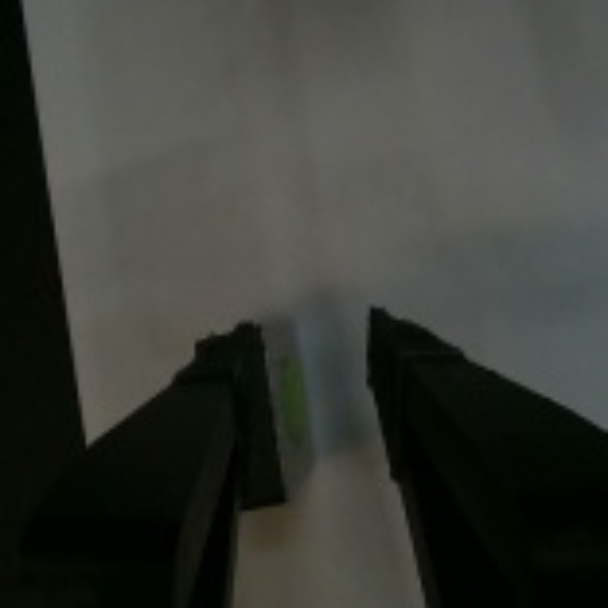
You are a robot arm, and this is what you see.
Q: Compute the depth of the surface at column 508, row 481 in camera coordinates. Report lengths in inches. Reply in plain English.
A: From the viewpoint of this photo, the surface at column 508, row 481 is 3.1 inches away.
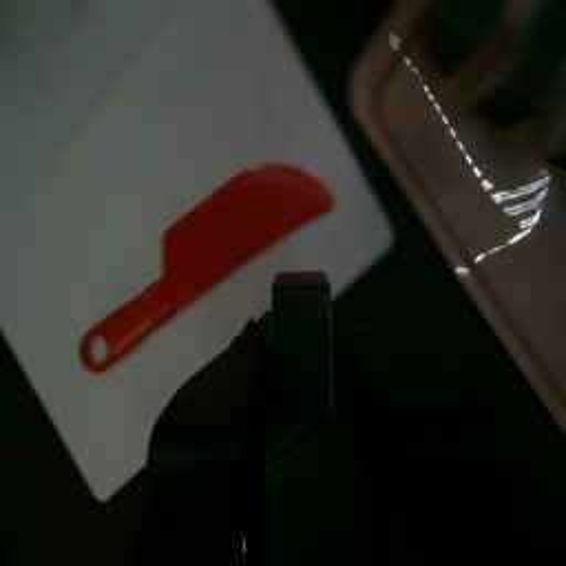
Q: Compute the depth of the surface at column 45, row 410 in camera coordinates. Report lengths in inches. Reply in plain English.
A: From the viewpoint of this photo, the surface at column 45, row 410 is 10.6 inches away.
